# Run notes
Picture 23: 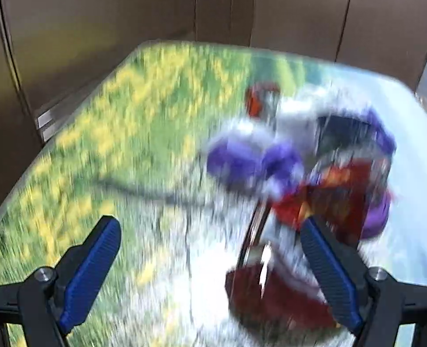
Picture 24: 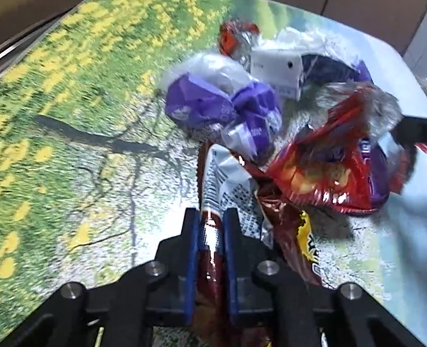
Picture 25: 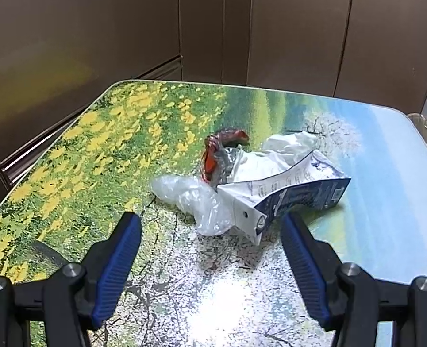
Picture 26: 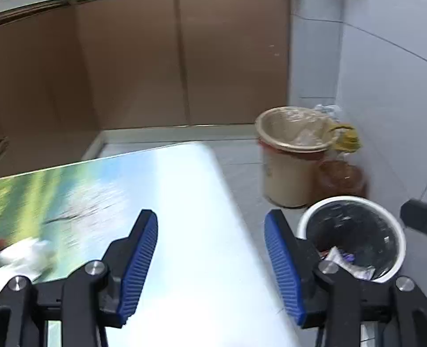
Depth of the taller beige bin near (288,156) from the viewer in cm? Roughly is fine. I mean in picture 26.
79 centimeters
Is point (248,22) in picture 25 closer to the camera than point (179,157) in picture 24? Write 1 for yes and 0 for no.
0
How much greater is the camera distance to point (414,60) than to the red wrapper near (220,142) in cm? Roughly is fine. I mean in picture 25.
55 centimeters
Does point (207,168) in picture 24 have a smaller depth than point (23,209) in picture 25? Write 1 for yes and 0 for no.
1
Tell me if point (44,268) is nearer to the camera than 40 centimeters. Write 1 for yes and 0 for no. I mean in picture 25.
1
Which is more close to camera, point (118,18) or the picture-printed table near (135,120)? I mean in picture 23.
The picture-printed table near (135,120)
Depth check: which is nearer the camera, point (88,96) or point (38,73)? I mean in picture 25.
Point (38,73)
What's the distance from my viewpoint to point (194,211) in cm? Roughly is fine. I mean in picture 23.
25 centimeters
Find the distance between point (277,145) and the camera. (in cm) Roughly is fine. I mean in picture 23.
26 centimeters
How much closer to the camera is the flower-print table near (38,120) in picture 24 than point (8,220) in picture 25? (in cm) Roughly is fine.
5 centimeters
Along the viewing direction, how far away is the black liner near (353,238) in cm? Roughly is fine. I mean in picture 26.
63 centimeters
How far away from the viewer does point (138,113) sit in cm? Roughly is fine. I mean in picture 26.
123 centimeters
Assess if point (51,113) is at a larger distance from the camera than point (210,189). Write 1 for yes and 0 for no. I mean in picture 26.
1
